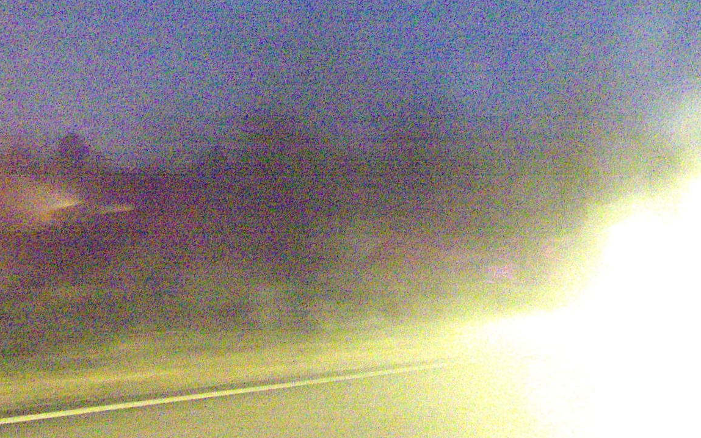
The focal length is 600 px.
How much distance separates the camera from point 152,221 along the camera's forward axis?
30.7 feet

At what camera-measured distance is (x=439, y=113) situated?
44.6 feet

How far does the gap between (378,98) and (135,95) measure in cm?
466

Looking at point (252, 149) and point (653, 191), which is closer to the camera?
point (252, 149)

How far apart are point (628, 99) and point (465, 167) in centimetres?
570

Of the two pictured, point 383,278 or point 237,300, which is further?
point 383,278

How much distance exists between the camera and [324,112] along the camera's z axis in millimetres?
10997

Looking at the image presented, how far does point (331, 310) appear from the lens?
9.47 metres

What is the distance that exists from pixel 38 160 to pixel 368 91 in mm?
5848

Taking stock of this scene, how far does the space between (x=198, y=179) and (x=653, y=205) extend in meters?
12.6

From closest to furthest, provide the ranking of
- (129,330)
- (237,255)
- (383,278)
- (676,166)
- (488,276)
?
1. (129,330)
2. (237,255)
3. (383,278)
4. (488,276)
5. (676,166)

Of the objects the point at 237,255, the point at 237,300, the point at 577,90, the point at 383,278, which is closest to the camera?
the point at 237,300

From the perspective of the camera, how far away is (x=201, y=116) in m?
9.82

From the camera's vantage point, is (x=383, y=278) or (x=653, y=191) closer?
(x=383, y=278)

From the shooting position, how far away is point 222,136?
9.85 meters

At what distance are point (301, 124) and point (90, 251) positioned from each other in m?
4.17

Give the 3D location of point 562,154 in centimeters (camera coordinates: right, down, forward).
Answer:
(520, -152, 1522)

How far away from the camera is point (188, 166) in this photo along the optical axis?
9.90m

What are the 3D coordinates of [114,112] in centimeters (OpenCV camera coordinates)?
(-360, -156, 899)

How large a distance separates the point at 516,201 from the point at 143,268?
27.8ft

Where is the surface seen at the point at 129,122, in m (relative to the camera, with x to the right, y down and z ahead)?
(-3.44, -1.44, 9.17)

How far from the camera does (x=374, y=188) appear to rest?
11377 millimetres

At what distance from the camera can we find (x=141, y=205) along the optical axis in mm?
9483
